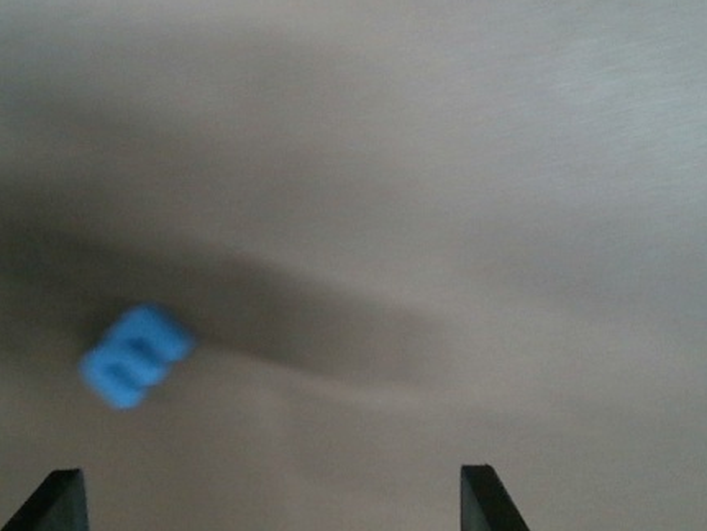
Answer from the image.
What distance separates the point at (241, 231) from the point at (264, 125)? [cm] approx. 4 cm
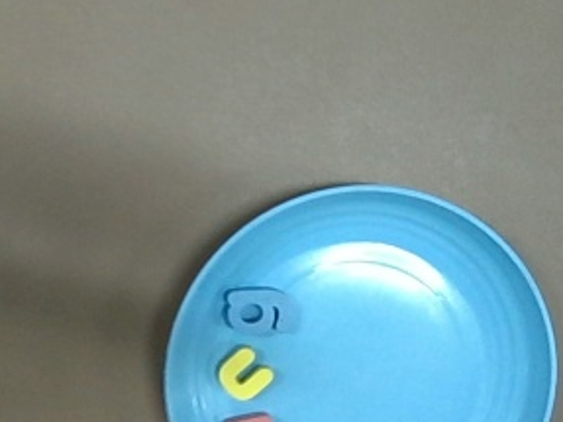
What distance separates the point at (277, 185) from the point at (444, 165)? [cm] approx. 9 cm
